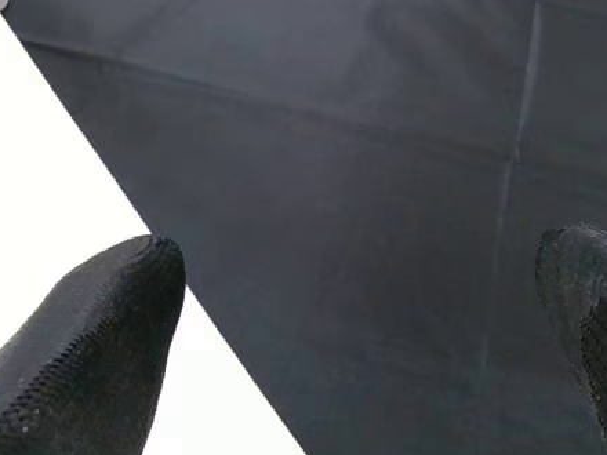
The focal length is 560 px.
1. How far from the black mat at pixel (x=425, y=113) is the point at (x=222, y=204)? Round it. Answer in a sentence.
Measured point to point, the point at (x=222, y=204) and the black mat at pixel (x=425, y=113) are 13 centimeters apart.
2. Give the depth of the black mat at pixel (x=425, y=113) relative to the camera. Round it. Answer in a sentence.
Relative to the camera, the black mat at pixel (x=425, y=113) sits at a depth of 32 centimeters.
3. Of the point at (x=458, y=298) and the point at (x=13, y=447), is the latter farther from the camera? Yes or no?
no
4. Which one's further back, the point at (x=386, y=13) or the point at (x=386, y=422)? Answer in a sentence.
Depth comparison of the point at (x=386, y=13) and the point at (x=386, y=422): the farther is the point at (x=386, y=13).
